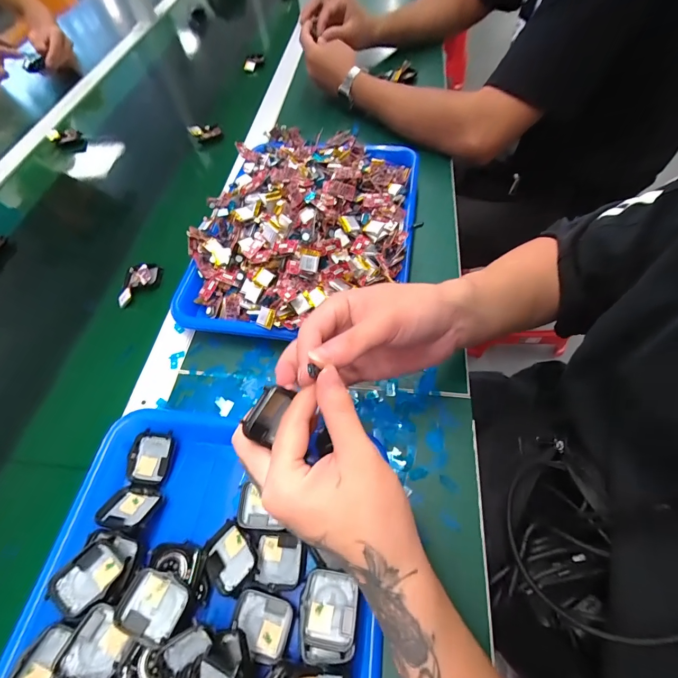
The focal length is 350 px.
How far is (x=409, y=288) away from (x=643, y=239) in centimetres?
18.6

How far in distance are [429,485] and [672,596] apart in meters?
0.169

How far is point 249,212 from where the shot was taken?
0.408 metres

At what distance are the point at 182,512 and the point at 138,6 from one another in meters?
1.159

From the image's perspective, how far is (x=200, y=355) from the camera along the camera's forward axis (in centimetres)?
38.4

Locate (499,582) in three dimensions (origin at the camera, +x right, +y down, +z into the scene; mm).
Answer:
(136, 207, 301)

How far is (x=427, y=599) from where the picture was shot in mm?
184

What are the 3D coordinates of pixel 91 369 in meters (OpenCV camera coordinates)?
(-0.282, 0.035, 0.403)

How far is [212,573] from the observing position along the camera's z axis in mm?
272

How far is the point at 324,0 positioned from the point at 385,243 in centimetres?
58.2

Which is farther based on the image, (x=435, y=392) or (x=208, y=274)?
(x=208, y=274)

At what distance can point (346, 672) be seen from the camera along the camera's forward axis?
0.229m

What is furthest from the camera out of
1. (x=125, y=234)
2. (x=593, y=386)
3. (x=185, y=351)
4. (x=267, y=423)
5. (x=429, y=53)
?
(x=125, y=234)

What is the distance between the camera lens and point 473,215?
2.367 ft

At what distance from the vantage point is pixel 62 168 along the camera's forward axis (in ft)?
3.416

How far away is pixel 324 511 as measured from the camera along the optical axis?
0.608 feet

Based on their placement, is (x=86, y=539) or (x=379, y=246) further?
(x=379, y=246)

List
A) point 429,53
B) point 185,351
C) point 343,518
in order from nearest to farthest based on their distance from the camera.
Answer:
point 343,518, point 185,351, point 429,53

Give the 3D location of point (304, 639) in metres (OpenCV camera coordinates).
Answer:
(-0.023, 0.198, 0.233)

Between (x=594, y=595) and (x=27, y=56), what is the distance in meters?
1.249

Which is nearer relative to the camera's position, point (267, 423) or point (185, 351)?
point (267, 423)

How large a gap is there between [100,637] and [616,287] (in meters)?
0.472

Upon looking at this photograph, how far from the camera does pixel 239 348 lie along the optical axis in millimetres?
386
